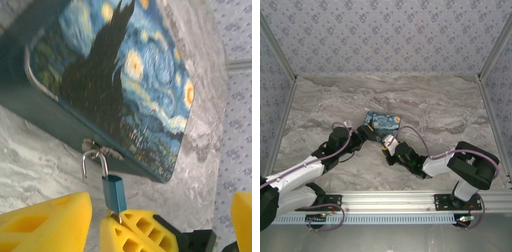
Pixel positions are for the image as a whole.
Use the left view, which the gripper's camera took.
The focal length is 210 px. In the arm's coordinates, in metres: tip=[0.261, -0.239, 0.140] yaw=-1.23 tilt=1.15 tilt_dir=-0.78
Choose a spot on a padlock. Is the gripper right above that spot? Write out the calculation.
Padlock: at (114, 193)
Where the gripper would land: (6, 169)
Offset right in the image: about 0.033 m
Offset up in the image: about -0.016 m
Image right, in the arm's axes = (cos(yaw), sin(yaw)) = (cos(-1.23), sin(-1.23)) = (0.334, -0.942)
Image up, in the arm's axes = (-sin(yaw), cos(yaw)) = (0.942, 0.334)
Move = offset right * image right + offset up * image up = 0.033 * (0.334, -0.942) + (-0.016) * (0.942, 0.334) = (-0.004, -0.036) m
New position = tip + move = (0.261, -0.239) + (-0.004, -0.036) = (0.257, -0.275) m
Length of the move = sqrt((-0.004)^2 + (-0.036)^2) = 0.036 m
Lined up (within 0.02 m)? 0.036 >= 0.02, so no
